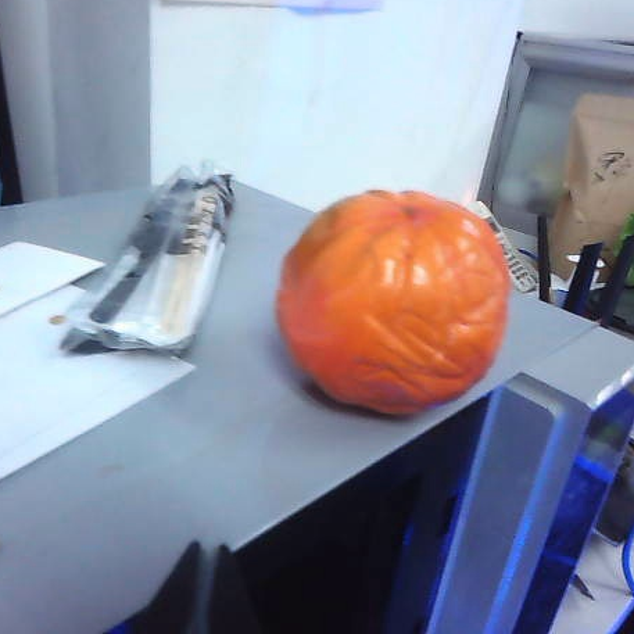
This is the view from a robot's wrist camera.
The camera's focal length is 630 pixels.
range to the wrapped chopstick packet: 306 mm
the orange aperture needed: 72 mm
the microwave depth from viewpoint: 199 mm
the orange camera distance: 181 mm
